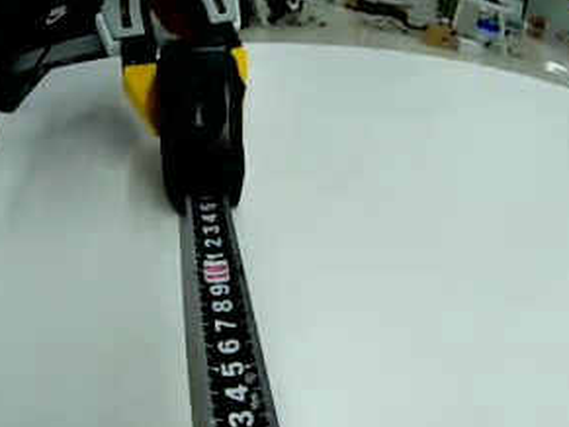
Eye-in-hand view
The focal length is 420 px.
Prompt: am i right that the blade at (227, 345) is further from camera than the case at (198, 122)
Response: nope

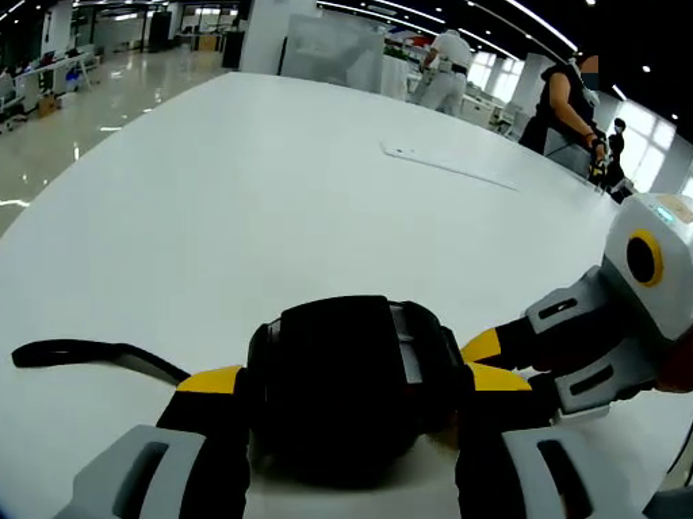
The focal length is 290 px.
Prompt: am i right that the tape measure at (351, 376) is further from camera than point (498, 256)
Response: nope

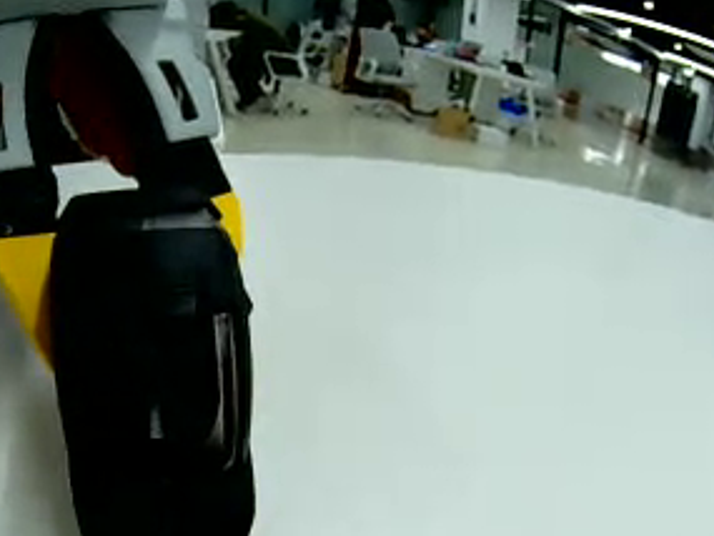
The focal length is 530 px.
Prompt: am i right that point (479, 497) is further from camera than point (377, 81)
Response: nope

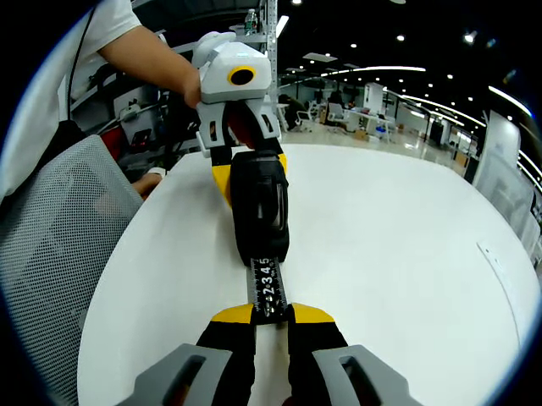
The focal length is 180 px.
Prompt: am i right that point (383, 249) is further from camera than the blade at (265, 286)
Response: yep

